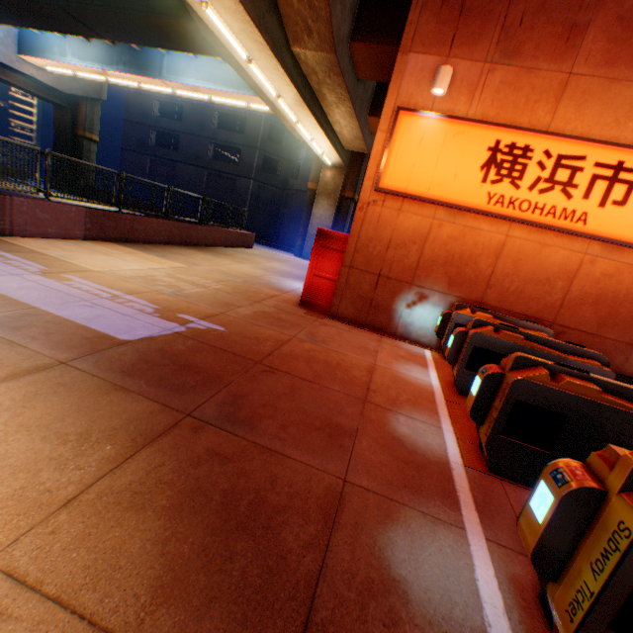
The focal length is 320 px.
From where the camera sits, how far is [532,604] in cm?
200

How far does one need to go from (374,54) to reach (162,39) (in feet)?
28.9

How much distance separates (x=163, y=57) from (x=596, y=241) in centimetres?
2148

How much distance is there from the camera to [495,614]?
74.0 inches

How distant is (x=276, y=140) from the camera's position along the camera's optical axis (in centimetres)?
3350

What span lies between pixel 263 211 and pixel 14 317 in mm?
33319

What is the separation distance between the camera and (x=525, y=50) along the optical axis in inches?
236

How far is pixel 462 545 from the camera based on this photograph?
7.54 feet

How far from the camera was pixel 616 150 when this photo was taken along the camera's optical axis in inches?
227

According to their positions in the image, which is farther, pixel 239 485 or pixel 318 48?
pixel 318 48

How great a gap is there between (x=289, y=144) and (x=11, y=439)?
1452 inches

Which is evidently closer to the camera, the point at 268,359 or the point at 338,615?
the point at 338,615

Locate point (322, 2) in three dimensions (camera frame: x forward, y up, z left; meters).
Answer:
(7.71, 7.65, -0.16)

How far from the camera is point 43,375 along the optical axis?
2.96 meters

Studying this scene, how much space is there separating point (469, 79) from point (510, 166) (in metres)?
1.94

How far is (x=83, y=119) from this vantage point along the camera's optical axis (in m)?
24.5

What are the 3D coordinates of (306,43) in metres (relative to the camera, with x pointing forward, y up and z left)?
(8.99, 7.77, 0.30)

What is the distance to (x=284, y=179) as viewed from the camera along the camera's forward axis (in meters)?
34.7

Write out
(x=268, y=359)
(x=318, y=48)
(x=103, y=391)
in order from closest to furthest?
(x=103, y=391), (x=268, y=359), (x=318, y=48)

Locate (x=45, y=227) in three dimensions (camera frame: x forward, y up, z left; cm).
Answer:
(823, 230, 706)

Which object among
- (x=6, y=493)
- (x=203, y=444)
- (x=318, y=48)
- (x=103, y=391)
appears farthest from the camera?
(x=318, y=48)

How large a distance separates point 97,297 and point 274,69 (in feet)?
28.3

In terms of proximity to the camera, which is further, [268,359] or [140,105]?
[140,105]
